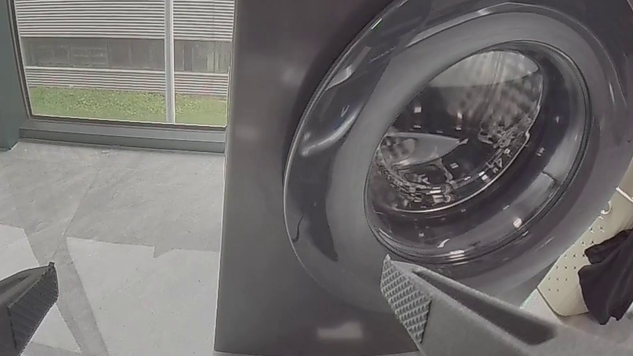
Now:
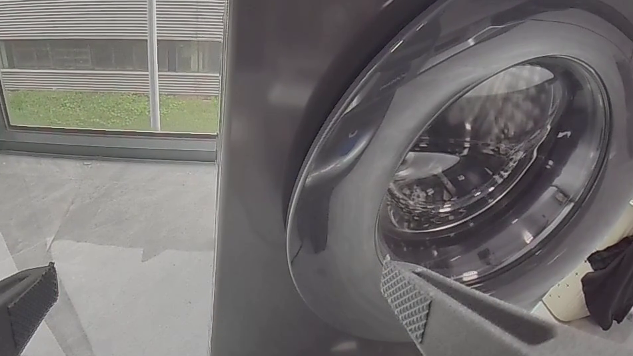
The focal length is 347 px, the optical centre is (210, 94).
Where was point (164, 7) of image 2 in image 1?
[181, 7]
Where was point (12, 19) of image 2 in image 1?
[34, 16]
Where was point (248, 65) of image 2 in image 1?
[250, 48]
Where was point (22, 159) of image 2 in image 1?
[43, 147]
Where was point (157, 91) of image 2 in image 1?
[173, 90]
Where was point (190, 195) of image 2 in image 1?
[202, 182]
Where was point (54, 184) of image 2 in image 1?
[73, 170]
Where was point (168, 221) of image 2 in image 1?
[181, 206]
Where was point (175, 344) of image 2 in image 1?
[183, 319]
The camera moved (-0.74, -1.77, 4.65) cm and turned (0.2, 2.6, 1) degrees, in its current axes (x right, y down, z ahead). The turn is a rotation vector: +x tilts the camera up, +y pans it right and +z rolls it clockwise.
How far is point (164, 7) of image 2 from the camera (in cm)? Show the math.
In image 1: (181, 7)
Lens distortion: small
Without the rotation = (181, 7) rotated by (-0.2, -2.6, -1) degrees = (164, 9)
Parallax in y = 9 - 7 = 2 px, too small to triangulate
Depth by eye ~ 97.3 cm
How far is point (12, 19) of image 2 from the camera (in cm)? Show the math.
In image 1: (34, 16)
Lens distortion: too large to triangulate
Depth by eye ~ 99.4 cm
